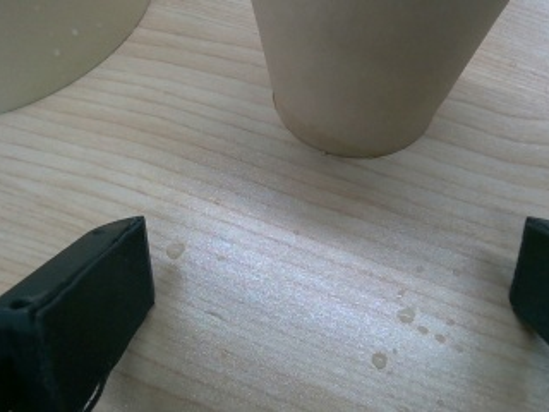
<question>what is distance of the cup at (364, 69) to the camera
Tell me briefly.</question>
<answer>The cup at (364, 69) is at a depth of 7.9 centimetres.</answer>
<question>What is the true 3D distance from the spot at (237, 344) to the cup at (364, 69)? Use a full sentence.</question>
<answer>In the real scene, the spot at (237, 344) and the cup at (364, 69) are separated by 7.1 centimetres, point to point.</answer>
<question>Estimate depth: the spot at (237, 344). Use a full sentence.</question>
<answer>From the lens, the spot at (237, 344) is about 9.2 centimetres away.</answer>
<question>Less than 20 centimetres between the lens and the spot at (407, 224)? (Y/N)</question>
<answer>Y</answer>
<question>depth from camera for the spot at (139, 323)
Use a full sentence.</question>
<answer>Relative to the camera, the spot at (139, 323) sits at a depth of 8.2 centimetres.</answer>
<question>How far into the scene is the spot at (374, 354), counting from the camera? Use a full sentence.</question>
<answer>In camera coordinates, the spot at (374, 354) has a depth of 8.9 centimetres.</answer>
